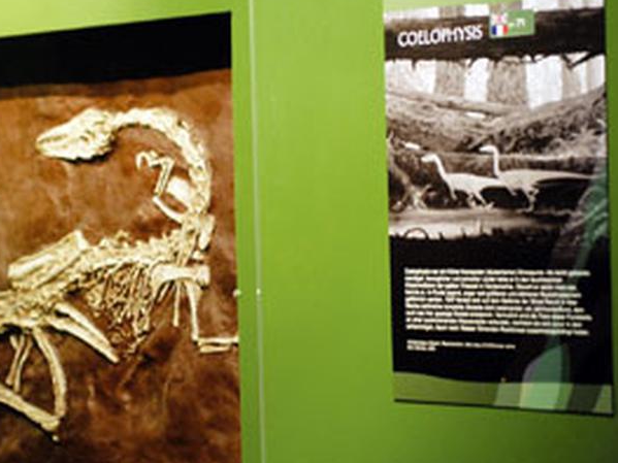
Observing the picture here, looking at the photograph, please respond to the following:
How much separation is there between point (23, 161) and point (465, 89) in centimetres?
152

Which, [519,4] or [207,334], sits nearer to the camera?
[519,4]

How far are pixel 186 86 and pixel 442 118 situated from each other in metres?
0.84

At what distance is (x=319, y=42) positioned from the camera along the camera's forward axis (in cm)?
259

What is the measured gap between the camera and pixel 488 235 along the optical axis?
2447 millimetres

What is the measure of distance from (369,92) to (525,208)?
0.53 m

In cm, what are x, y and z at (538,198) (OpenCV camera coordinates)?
(59, -9, 240)

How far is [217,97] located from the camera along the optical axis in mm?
2784

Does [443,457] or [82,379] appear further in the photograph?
[82,379]

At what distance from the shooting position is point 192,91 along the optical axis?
2823mm

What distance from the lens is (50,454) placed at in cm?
303

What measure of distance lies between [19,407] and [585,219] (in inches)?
76.9

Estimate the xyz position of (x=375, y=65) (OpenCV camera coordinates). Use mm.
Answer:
(182, -460, 2542)

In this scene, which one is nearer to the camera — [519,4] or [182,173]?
[519,4]

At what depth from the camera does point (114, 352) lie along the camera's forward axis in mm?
2947

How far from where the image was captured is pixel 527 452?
7.90ft

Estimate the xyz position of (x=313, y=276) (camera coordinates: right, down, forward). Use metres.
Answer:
(0.01, 0.13, 2.61)

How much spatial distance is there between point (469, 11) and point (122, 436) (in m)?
1.70

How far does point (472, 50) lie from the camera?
2447mm

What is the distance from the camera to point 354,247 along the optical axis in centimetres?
257

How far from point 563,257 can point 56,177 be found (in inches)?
64.8
